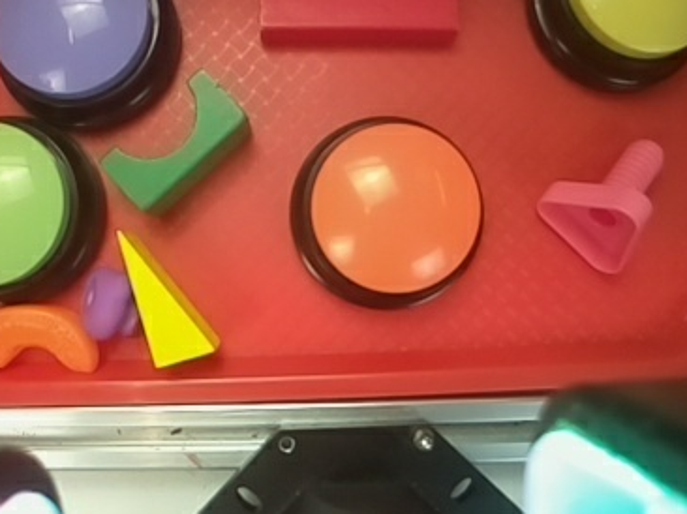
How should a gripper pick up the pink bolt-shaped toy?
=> Grip it across its threaded shaft
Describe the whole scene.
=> Several round, domed buttons with black bases sit on a red textured surface, along with colourful toy pieces. A metal rail runs below the red surface, and parts of a black gripper show at the bottom of the view.
Depth estimate for the pink triangle at (x=595, y=216), please. Report lengths in cm. Use a full sentence.
=> The estimated depth of the pink triangle at (x=595, y=216) from the camera is 28.3 cm.
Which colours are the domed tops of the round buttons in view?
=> Blue-purple, green, orange and yellow-green
